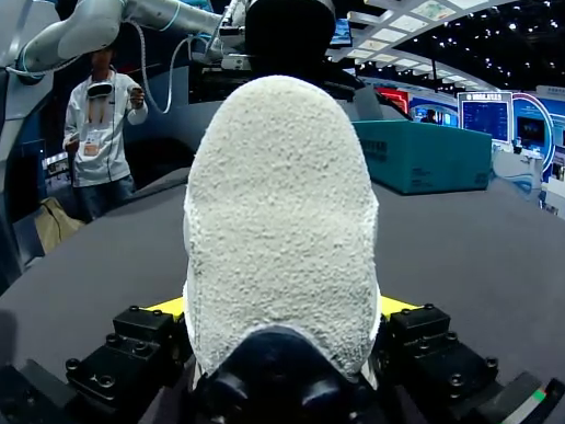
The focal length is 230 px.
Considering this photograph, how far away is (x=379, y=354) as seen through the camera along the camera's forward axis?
71 millimetres

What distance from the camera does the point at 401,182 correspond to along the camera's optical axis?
1.329ft

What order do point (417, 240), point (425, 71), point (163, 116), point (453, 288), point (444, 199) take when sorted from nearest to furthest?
point (453, 288) → point (417, 240) → point (444, 199) → point (163, 116) → point (425, 71)

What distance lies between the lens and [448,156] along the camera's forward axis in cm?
37.7

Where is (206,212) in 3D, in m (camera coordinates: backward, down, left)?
(-0.066, 0.000, 0.022)

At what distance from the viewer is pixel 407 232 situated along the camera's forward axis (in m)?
0.253

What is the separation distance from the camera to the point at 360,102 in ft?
2.708

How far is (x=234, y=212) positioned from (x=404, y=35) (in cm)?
655.9

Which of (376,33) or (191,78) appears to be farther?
(376,33)

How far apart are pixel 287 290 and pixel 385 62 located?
736.4 cm

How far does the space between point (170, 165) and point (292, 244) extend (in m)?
2.672

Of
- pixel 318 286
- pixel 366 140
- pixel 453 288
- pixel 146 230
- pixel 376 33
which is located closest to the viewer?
pixel 318 286

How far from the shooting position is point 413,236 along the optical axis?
0.800 feet

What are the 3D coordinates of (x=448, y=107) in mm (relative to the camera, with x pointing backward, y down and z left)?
(-5034, -3063, -4876)

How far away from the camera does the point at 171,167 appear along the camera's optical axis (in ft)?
7.752

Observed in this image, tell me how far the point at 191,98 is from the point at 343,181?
2.739m

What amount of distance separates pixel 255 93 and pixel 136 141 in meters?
2.810

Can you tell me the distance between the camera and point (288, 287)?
0.197 ft

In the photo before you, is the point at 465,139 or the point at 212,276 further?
the point at 465,139

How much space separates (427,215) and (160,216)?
0.428 m

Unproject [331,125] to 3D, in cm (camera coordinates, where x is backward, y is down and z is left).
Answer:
(-6.8, -2.7, -1.5)

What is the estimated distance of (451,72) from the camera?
4.593 meters

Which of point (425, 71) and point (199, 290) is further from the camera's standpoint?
point (425, 71)
